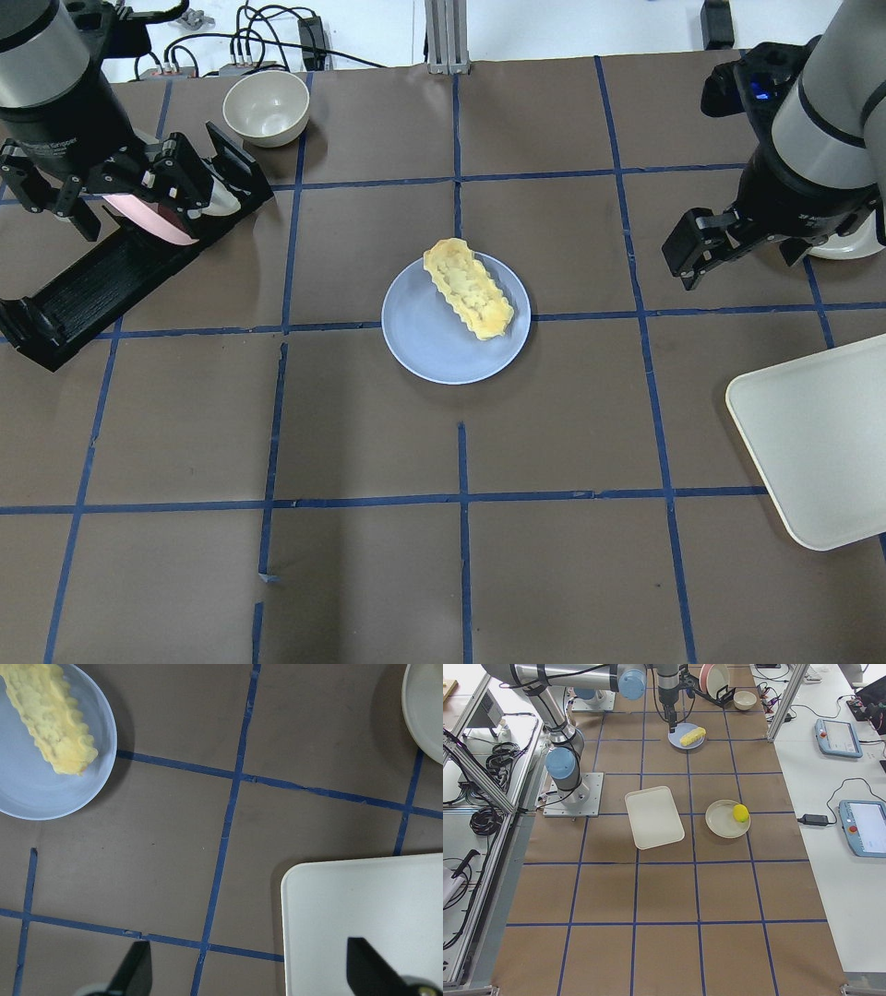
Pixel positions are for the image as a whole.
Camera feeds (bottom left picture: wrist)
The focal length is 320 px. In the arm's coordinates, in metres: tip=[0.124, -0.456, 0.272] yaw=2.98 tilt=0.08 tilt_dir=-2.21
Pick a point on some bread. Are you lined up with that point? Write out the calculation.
Bread: at (52, 720)
Going straight down, the gripper lands at: (225, 864)
Gap right in the picture ≈ -0.193 m
Gap up in the picture ≈ 0.178 m
Picture right, in the arm's axes = (cos(yaw), sin(yaw)) = (cos(2.98), sin(2.98)) = (-0.987, 0.161)
Picture up, in the arm's axes = (-sin(yaw), cos(yaw)) = (-0.161, -0.987)
Move = gap right * picture right + gap up * picture up = -0.193 * (-0.987, 0.161) + 0.178 * (-0.161, -0.987) = (0.162, -0.207) m
New position = tip + move = (0.124, -0.456) + (0.162, -0.207) = (0.286, -0.663) m
Length of the move = sqrt(0.162^2 + (-0.207)^2) = 0.263 m
Lined up (within 0.02 m)? 0.263 >= 0.02, so no
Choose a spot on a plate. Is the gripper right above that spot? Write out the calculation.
Plate: at (42, 784)
Going straight down, the gripper lands at: (225, 864)
Gap right in the picture ≈ -0.234 m
Gap up in the picture ≈ 0.112 m
Picture right, in the arm's axes = (cos(yaw), sin(yaw)) = (cos(2.98), sin(2.98)) = (-0.987, 0.161)
Picture up, in the arm's axes = (-sin(yaw), cos(yaw)) = (-0.161, -0.987)
Move = gap right * picture right + gap up * picture up = -0.234 * (-0.987, 0.161) + 0.112 * (-0.161, -0.987) = (0.213, -0.148) m
New position = tip + move = (0.124, -0.456) + (0.213, -0.148) = (0.337, -0.604) m
Length of the move = sqrt(0.213^2 + (-0.148)^2) = 0.259 m
Lined up (within 0.02 m)? 0.259 >= 0.02, so no
